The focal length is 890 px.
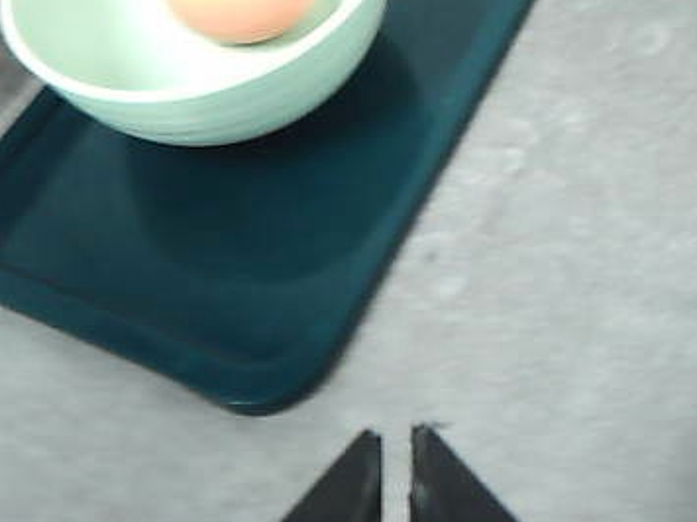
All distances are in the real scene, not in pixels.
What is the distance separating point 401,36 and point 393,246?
0.307 ft

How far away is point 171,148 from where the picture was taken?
0.330 metres

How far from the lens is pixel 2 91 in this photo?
14.35 inches

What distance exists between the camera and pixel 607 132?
0.301 meters

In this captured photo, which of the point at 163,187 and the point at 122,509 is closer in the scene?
the point at 122,509

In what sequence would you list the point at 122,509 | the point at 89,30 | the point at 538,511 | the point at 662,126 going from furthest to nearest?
the point at 89,30, the point at 662,126, the point at 122,509, the point at 538,511

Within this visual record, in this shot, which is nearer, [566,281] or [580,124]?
[566,281]

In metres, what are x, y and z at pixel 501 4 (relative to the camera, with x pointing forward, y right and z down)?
(0.329, 0.057, -0.096)

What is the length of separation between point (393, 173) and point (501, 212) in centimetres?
4.0

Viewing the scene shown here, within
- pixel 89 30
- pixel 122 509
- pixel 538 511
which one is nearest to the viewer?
pixel 538 511

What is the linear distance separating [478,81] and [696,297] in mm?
107

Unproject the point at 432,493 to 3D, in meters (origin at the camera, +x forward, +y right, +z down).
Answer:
(0.103, 0.010, 0.027)

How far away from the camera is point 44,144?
34.2 cm

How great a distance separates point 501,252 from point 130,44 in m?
0.158

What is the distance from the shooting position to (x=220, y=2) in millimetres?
312

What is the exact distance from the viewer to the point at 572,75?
1.037 ft

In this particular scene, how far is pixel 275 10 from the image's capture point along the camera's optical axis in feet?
1.027

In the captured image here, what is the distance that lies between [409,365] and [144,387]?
0.084m

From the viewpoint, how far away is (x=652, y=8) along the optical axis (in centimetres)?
32.5

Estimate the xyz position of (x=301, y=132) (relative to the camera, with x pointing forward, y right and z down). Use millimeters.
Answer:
(322, -17, -47)

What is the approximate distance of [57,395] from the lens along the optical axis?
0.290 metres

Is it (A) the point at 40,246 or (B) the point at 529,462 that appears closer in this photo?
(B) the point at 529,462

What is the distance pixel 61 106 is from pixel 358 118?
11.9 centimetres
